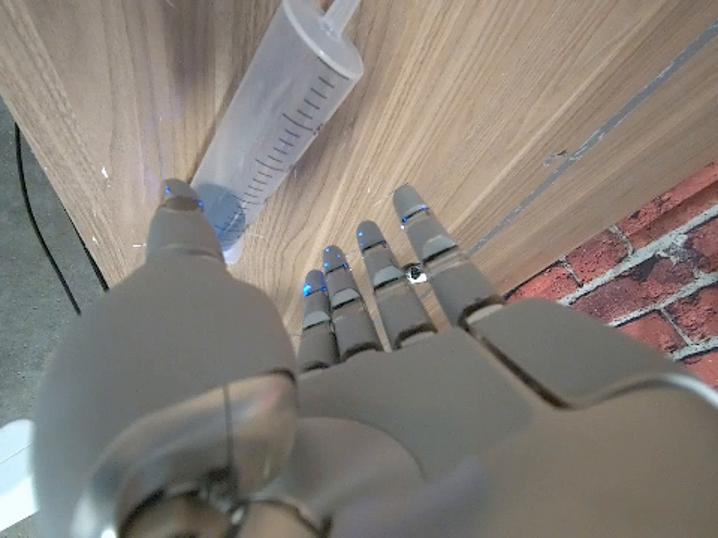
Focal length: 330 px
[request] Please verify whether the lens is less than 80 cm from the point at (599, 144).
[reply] Yes
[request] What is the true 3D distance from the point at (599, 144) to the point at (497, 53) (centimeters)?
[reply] Best guess: 20.4 cm.
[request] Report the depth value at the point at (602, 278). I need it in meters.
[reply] About 0.659 m from the camera.
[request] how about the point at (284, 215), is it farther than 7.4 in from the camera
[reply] Yes
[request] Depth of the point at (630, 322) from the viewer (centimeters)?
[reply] 63.3 cm.
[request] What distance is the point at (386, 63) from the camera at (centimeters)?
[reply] Estimated at 21.4 cm.
